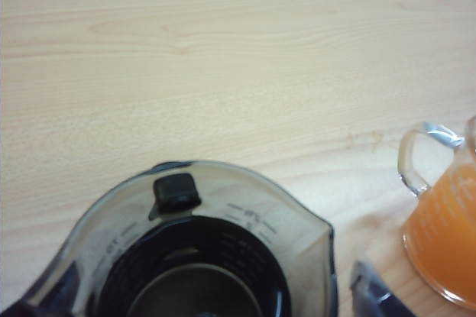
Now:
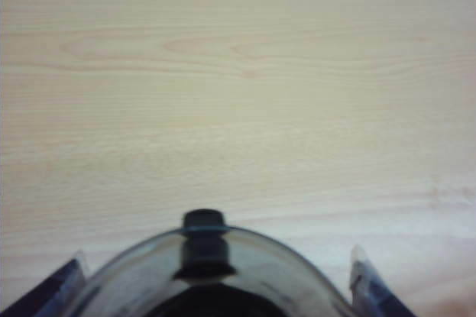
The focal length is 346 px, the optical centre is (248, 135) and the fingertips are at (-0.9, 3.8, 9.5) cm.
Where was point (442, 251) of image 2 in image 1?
[356, 180]
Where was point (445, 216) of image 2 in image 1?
[359, 154]
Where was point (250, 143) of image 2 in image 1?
[189, 112]
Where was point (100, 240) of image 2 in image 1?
[54, 213]
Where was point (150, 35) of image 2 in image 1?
[77, 19]
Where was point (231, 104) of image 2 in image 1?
[166, 79]
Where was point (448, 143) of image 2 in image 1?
[359, 97]
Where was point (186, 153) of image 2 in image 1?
[129, 127]
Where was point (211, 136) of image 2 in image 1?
[150, 109]
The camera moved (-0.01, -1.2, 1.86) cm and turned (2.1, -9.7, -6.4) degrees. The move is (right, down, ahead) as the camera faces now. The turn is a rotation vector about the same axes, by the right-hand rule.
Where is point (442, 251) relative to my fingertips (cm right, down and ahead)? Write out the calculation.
Match in image 1: (356, 180)
Lens distortion: small
Without the rotation = (356, 180) rotated by (-2.1, 9.7, 6.4) degrees = (418, 213)
Parallax in y = 213 - 251 = -38 px
Pixels from centre = 213 - 135 = 78 px
Depth = (focal length * move down - pixels from centre * move ahead) / parallax = (346 * (-1.2) - 78 * 1.86) / (-38) = (-415.2 - 145.08) / (-38) = -560.28 / (-38) = 14.7 cm
Right of the camera = (x - centre x) * depth / focal length = (442 - 248) * 14.7 / 346 = 8.2 cm
Down from the camera = (y - centre y) * depth / focal length = (251 - 135) * 14.7 / 346 = 4.9 cm
From the fingertips = (right, down, depth) - fingertips = (8.2, 4.9, 14.7) - (-0.9, 3.8, 9.5) = (9.1, 1.1, 5.2) cm
Is that point where the fingertips would close? no
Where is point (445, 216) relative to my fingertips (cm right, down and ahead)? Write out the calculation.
Match in image 1: (359, 154)
Lens distortion: small
Without the rotation = (359, 154) rotated by (-2.1, 9.7, 6.4) degrees = (425, 185)
Parallax in y = 185 - 216 = -31 px
Pixels from centre = 185 - 135 = 50 px
Depth = (focal length * move down - pixels from centre * move ahead) / parallax = (346 * (-1.2) - 50 * 1.86) / (-31) = (-415.2 - 93) / (-31) = -508.2 / (-31) = 16.4 cm
Right of the camera = (x - centre x) * depth / focal length = (445 - 248) * 16.4 / 346 = 9.3 cm
Down from the camera = (y - centre y) * depth / focal length = (216 - 135) * 16.4 / 346 = 3.8 cm
From the fingertips = (right, down, depth) - fingertips = (9.3, 3.8, 16.4) - (-0.9, 3.8, 9.5) = (10.2, 0.0, 6.9) cm
Is that point where the fingertips would close? no
